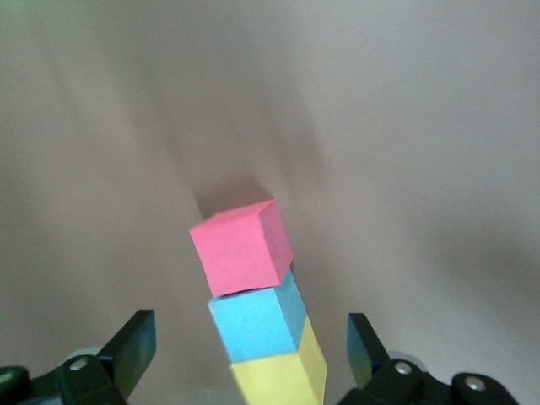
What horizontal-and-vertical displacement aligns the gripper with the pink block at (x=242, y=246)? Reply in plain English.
Adjust 0.5 in to the left and 0.9 in up.
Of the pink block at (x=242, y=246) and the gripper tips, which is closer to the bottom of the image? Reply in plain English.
The gripper tips are nearer the bottom of the image than the pink block at (x=242, y=246).
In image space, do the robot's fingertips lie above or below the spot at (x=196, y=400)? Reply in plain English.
In the picture, the robot's fingertips are above the spot at (x=196, y=400).
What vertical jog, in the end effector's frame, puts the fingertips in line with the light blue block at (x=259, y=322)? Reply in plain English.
In the tool frame, the vertical correction needed to align with the light blue block at (x=259, y=322) is 1.7 in down.
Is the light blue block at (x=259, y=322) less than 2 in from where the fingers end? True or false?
false
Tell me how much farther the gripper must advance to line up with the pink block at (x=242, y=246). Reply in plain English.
That'd be 3.7 in.
